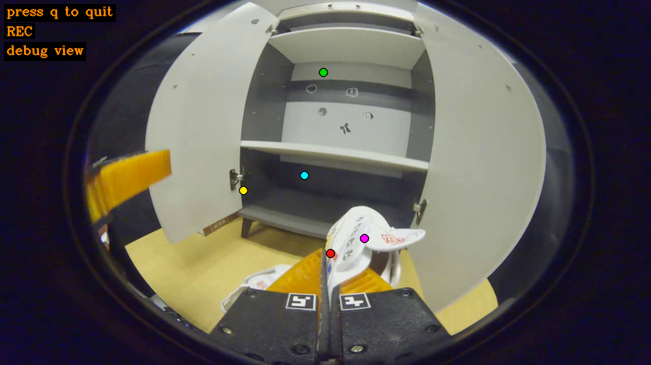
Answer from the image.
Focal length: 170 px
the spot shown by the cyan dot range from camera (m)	0.262
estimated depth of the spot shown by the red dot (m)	0.119
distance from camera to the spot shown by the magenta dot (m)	0.112
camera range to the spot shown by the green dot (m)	0.228
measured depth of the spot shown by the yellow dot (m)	0.186
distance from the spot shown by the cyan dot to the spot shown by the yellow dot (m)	0.105
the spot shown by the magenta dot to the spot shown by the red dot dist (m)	0.031
